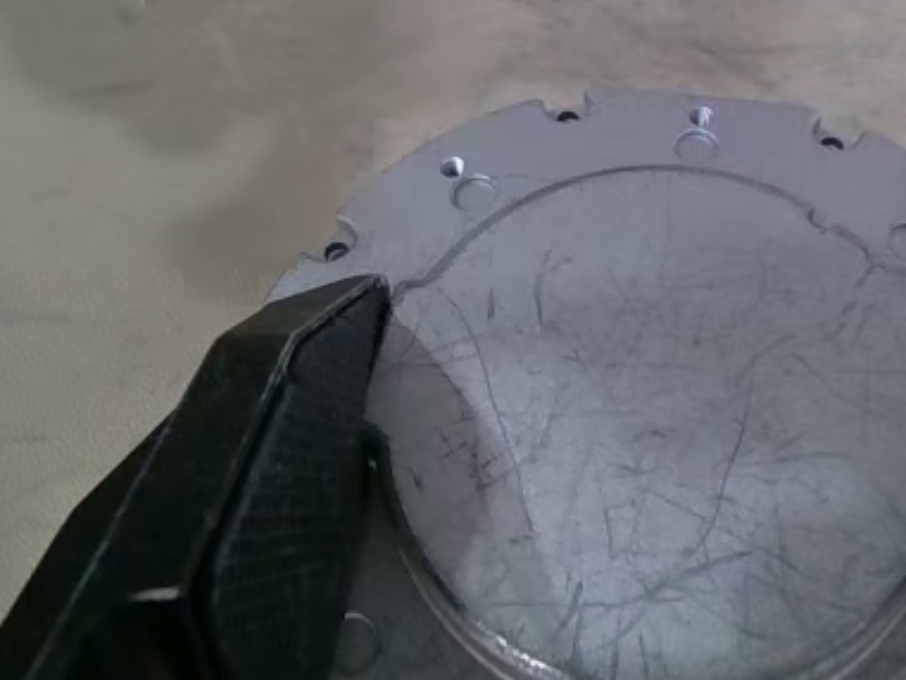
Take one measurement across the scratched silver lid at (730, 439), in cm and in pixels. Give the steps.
True size ≈ 6.9 cm
Edges: (568, 109), (846, 675)
Apparent size = sqrt((846 - 568)^2 + (675 - 109)^2) = 631 px
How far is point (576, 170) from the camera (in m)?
0.110
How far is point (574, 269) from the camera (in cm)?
10.0
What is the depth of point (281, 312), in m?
0.089
